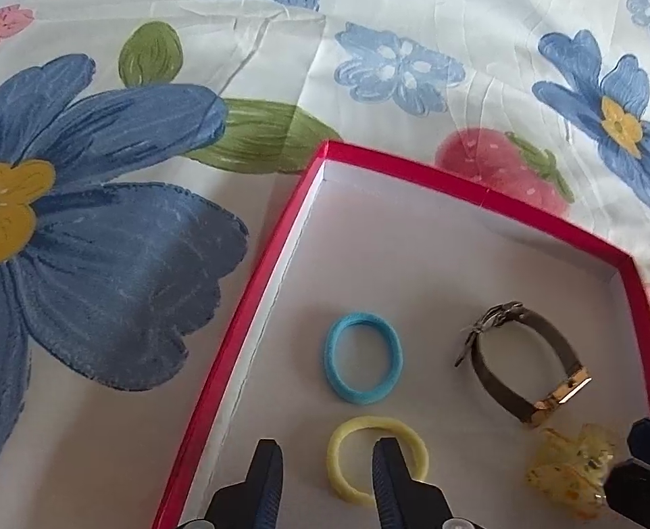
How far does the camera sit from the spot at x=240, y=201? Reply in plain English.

Looking through the camera, the spot at x=240, y=201 is about 21 cm away.

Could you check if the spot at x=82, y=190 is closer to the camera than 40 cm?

yes

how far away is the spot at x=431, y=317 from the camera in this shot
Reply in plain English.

From the lens, the spot at x=431, y=317 is about 19 cm away.

